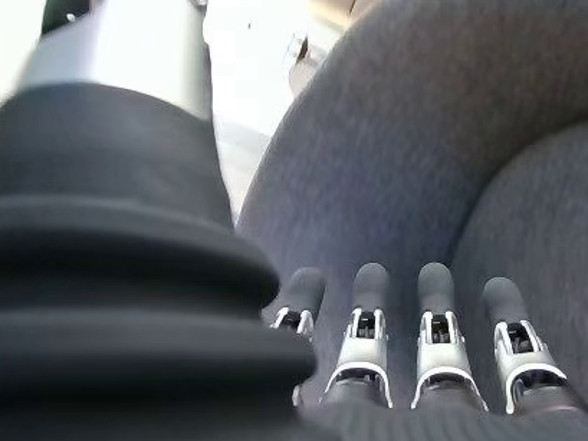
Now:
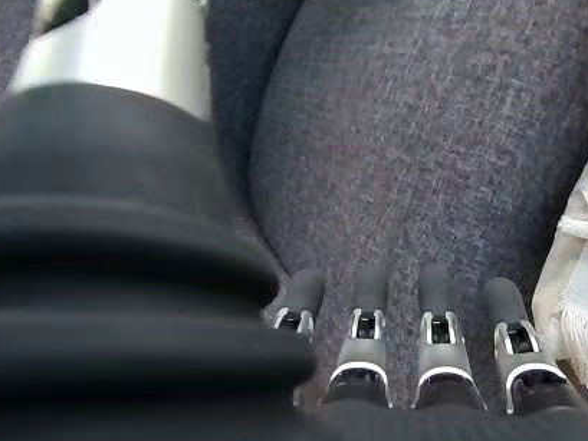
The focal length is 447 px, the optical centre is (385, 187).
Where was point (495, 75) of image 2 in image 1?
out of view
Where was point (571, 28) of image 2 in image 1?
out of view
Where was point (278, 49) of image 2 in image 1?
[463, 229]
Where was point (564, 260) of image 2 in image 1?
out of view
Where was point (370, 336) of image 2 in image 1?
on the gripper
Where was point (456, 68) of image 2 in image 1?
out of view
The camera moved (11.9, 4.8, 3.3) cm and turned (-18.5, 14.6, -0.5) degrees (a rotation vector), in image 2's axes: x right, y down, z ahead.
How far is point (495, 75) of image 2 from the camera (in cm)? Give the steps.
Match in image 1: out of view, so can't triangulate
Estimated depth ~ 39.3 cm
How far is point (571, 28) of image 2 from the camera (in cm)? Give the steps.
Match in image 1: out of view, so can't triangulate
Estimated depth ~ 37.1 cm
